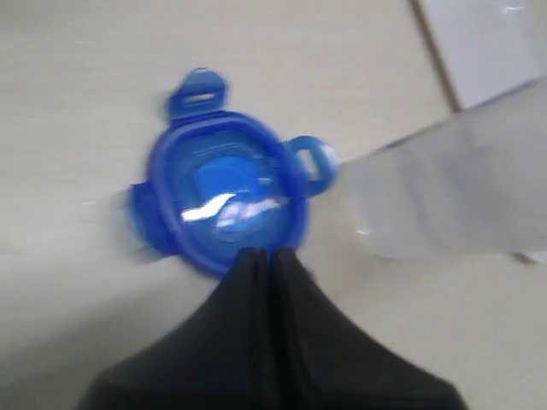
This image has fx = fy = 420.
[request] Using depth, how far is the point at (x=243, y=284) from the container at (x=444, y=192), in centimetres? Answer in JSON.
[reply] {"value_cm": 13.8}
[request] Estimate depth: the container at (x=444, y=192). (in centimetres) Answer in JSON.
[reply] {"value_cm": 20.1}
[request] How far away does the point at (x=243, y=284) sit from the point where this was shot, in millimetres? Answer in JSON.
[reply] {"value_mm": 98}
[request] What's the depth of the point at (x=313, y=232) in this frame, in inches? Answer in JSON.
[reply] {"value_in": 9.3}
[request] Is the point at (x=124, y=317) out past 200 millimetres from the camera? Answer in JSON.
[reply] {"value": false}
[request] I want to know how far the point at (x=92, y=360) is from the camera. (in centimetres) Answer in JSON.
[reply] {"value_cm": 16.4}
